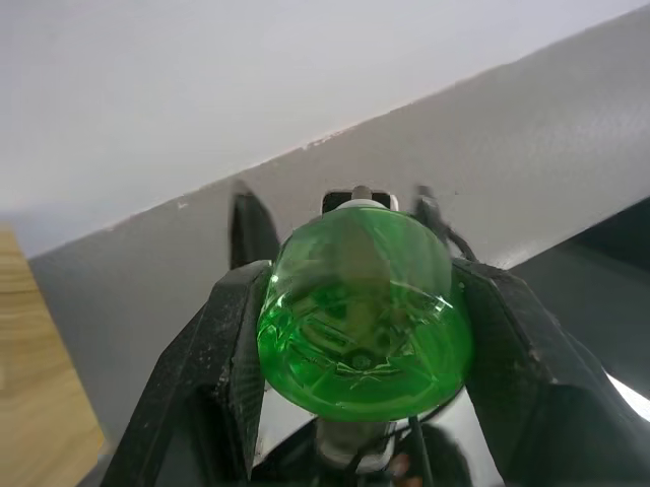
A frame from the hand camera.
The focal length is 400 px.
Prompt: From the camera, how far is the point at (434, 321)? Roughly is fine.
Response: about 7 cm

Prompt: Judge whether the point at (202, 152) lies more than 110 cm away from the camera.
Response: no

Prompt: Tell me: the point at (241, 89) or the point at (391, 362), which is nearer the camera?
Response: the point at (391, 362)

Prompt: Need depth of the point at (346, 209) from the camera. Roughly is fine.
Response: about 10 cm

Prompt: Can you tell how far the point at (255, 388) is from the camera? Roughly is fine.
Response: about 8 cm

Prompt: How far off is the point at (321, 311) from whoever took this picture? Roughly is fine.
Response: about 8 cm

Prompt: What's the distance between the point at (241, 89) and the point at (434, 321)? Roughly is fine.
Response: about 47 cm

